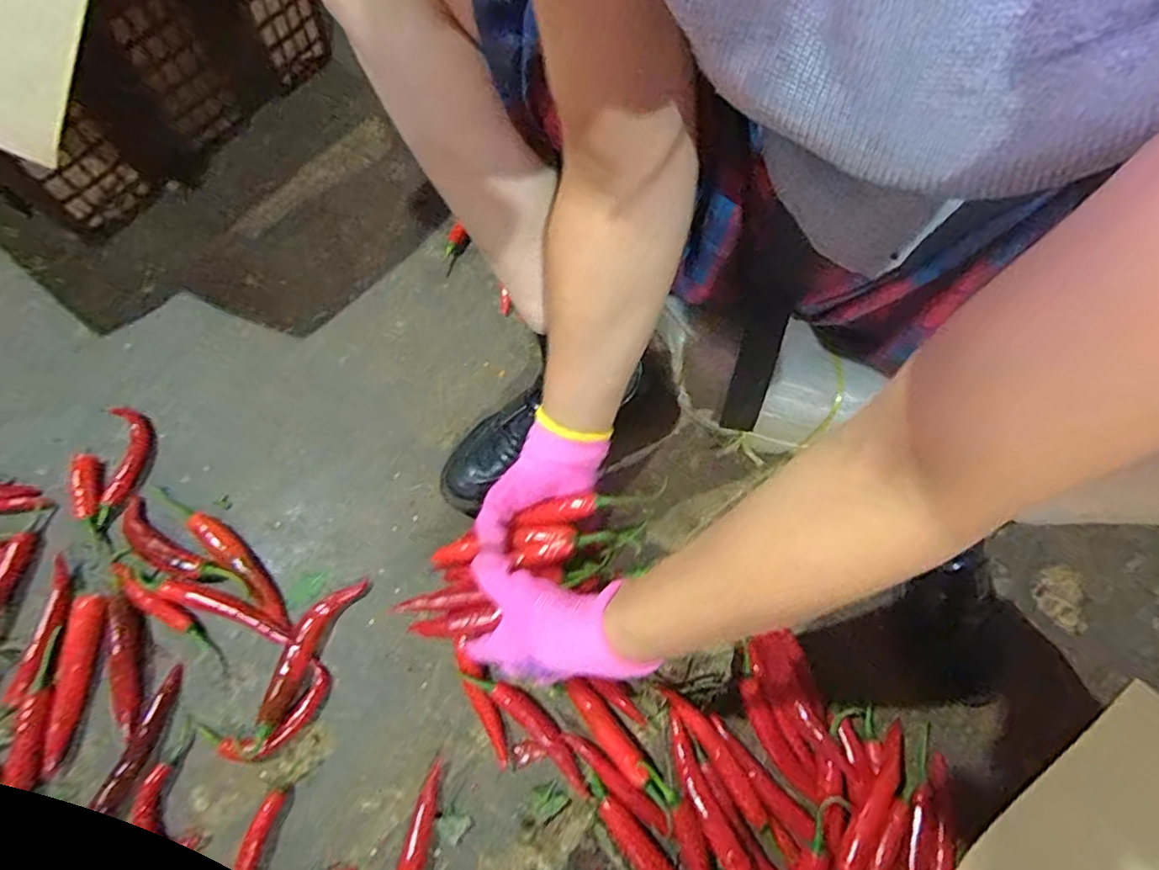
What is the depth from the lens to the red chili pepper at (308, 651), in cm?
51.6
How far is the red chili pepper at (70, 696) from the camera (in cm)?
50.5
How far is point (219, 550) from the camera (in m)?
0.543
